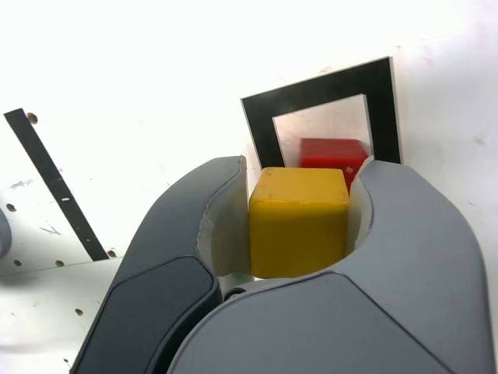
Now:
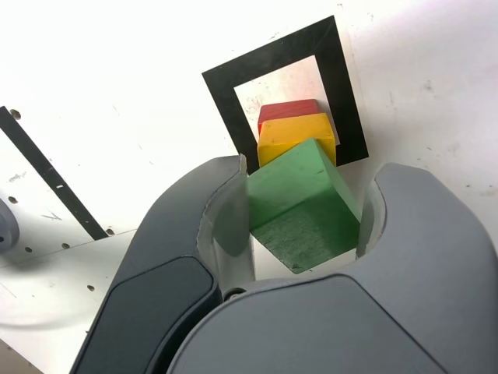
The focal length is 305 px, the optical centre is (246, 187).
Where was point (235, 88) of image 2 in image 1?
[273, 118]
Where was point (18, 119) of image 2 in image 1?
[34, 124]
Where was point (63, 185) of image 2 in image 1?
[69, 198]
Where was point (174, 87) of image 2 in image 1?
[208, 110]
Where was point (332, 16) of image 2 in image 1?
[388, 58]
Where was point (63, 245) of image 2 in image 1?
[57, 262]
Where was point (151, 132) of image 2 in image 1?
[175, 154]
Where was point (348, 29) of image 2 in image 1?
[402, 72]
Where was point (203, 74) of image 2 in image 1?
[242, 100]
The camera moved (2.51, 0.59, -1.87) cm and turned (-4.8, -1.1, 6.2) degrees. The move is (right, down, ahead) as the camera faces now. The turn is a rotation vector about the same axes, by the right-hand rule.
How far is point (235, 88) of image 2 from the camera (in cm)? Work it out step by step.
Match in image 1: (273, 118)
Lens distortion: small
Corrected for the turn = (273, 118) rotated by (4.8, 1.1, -6.2) degrees = (270, 88)
Shift in x = 270 - 235 = 35 px
Pixels from centre = 270 - 246 = 24 px
Depth = (focal length · move right - pixels from centre · move ahead) / shift = (305 · 2.51 - 24 · (-1.87)) / 35 = (765.55 - (-44.88)) / 35 = 810.43 / 35 = 23.2 cm
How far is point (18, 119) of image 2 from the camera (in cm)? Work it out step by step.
Match in image 1: (34, 124)
Lens distortion: small
Corrected for the turn = (34, 124) rotated by (4.8, 1.1, -6.2) degrees = (32, 121)
Shift in x = 32 - 18 = 14 px
Pixels from centre = 32 - 246 = -214 px
Depth = (focal length · move right - pixels from centre · move ahead) / shift = (305 · 2.51 - (-214) · (-1.87)) / 14 = (765.55 - 400.18) / 14 = 365.37 / 14 = 26.1 cm
